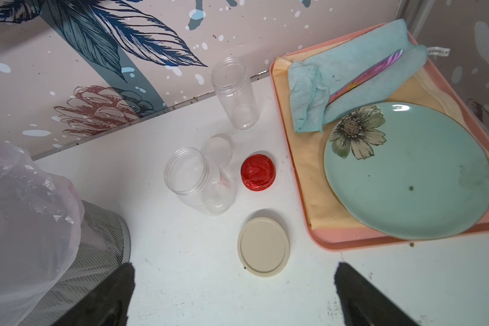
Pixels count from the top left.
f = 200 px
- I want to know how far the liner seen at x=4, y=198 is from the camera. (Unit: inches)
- 8.1 in
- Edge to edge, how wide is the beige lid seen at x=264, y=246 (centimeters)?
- 8.0 cm
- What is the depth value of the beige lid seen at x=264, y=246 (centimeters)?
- 31.5 cm
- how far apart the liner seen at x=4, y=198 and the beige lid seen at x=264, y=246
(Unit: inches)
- 12.4 in
